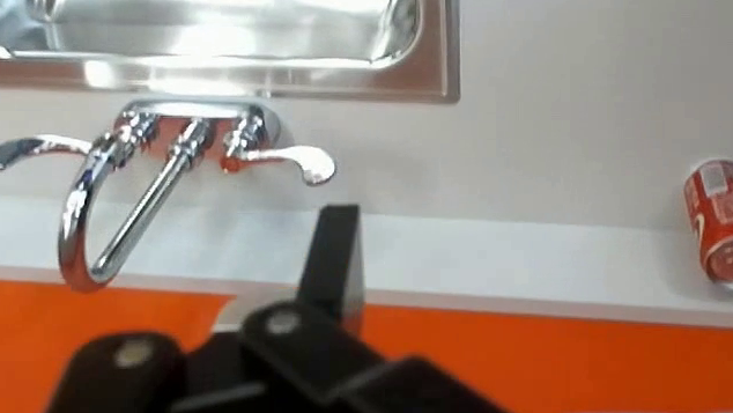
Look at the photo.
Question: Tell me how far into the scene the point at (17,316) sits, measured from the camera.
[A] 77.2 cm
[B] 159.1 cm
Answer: A

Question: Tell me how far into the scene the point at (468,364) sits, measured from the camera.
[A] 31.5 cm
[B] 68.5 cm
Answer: B

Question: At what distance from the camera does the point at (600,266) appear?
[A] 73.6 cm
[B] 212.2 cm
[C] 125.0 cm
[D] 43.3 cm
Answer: A

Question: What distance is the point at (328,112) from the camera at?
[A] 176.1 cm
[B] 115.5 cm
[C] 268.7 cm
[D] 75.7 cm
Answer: D

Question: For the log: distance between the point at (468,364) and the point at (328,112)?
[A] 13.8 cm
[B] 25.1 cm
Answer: B

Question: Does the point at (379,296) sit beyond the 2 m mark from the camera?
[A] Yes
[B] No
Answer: B

